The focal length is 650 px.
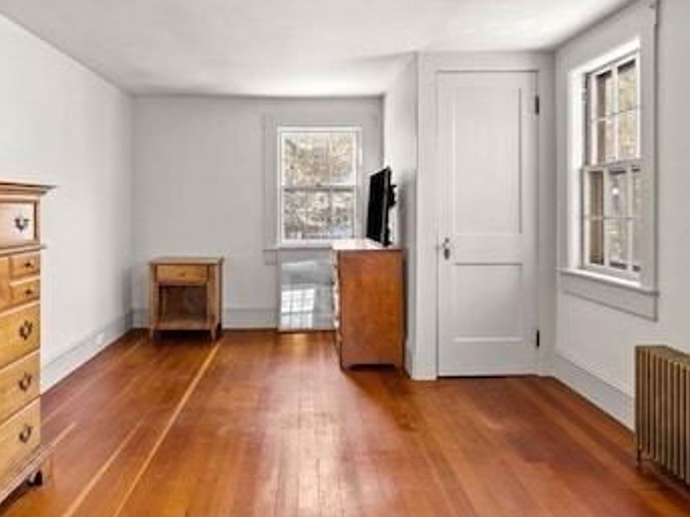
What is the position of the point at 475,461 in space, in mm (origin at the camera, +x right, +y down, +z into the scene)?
(636, 993, 3267)

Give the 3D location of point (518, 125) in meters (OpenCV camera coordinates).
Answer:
(1.26, -0.98, 4.75)

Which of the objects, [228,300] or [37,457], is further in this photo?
[228,300]

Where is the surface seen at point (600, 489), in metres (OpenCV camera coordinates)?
(1.12, 1.02, 2.98)

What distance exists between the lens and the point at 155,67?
16.6 feet

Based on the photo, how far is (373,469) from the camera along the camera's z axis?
315 cm

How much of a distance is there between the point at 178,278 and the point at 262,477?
341 cm

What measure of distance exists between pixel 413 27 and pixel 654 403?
250 cm

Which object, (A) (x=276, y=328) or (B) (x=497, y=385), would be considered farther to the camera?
(A) (x=276, y=328)

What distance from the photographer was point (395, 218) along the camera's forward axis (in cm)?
572

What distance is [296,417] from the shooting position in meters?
3.90

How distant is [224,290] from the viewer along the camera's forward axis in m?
6.68

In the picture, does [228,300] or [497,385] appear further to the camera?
[228,300]

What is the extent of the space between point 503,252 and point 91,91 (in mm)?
3582

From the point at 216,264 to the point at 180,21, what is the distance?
2.81 meters

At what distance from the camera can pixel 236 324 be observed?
6715mm

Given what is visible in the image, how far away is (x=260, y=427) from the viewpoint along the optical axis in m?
3.71

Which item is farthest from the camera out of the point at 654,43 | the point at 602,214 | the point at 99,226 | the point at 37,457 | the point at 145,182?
the point at 145,182

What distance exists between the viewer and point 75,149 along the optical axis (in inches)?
194

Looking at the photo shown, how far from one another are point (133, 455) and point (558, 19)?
11.2ft

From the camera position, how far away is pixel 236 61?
489 centimetres

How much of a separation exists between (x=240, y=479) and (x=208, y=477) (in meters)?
0.15

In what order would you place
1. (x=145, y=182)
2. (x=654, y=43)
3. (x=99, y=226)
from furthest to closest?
(x=145, y=182), (x=99, y=226), (x=654, y=43)
